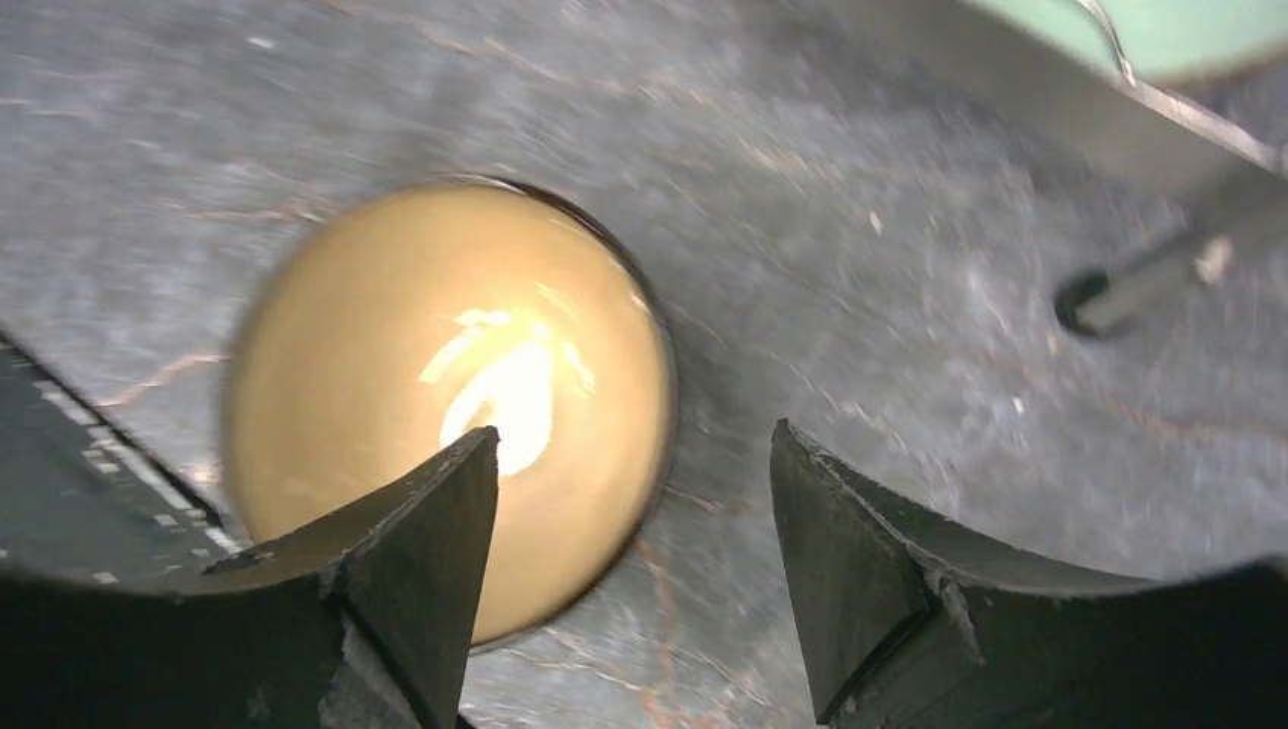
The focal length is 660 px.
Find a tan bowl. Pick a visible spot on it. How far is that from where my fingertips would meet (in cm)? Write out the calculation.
Where the fingertips would meet: pixel (633, 440), depth ≈ 15.0 cm
Tan bowl: pixel (453, 318), depth ≈ 19.0 cm
Ahead = object depth - fingertip depth = 19.0 - 15.0 = 4.0 cm
Right of the fingertips ≈ -5.3 cm
Down from the fingertips ≈ -3.1 cm
Straight-line distance = √(ahead² + right² + down²) = √(4.0² + (-5.3)² + (-3.1)²) = 7.3 cm
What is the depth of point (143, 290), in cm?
26.6
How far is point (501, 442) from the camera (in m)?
0.19
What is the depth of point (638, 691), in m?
0.22
